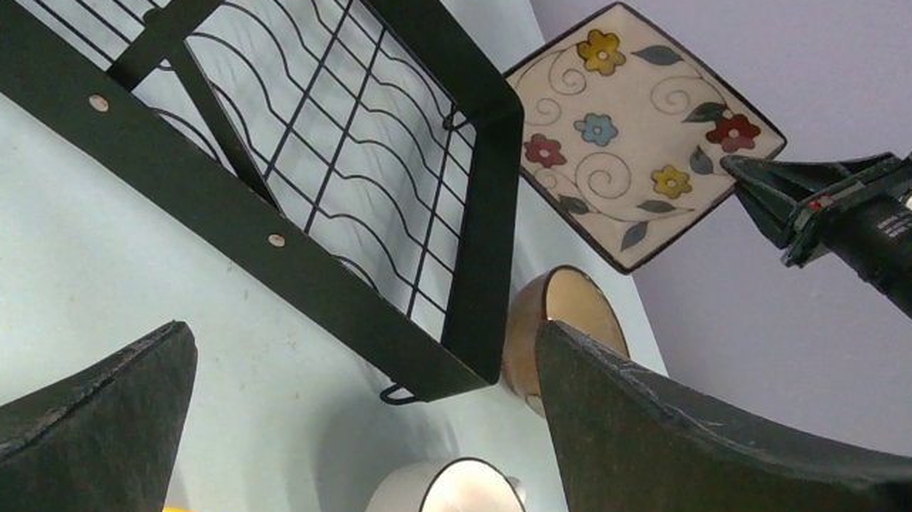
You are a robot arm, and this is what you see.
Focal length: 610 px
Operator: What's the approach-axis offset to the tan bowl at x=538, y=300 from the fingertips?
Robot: I'd say 17.9 centimeters.
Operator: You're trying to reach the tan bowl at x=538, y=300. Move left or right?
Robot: Right.
